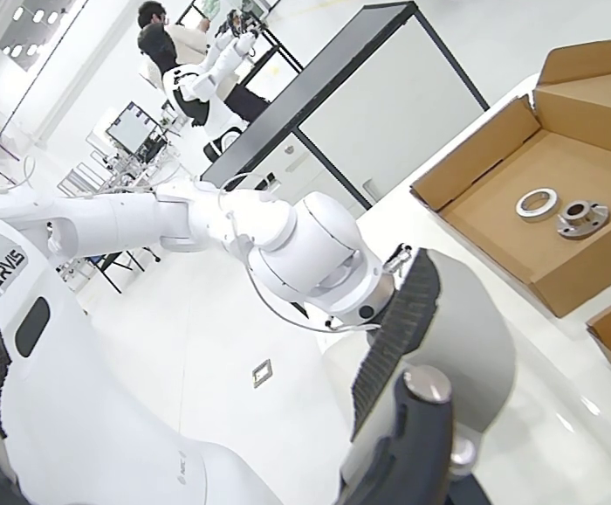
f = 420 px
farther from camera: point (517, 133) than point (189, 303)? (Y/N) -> N
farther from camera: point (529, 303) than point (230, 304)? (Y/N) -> N
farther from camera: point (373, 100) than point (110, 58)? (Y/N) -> N
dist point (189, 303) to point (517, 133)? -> 2.82 m
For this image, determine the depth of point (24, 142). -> 5.01 m
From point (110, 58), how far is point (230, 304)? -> 3.89 m
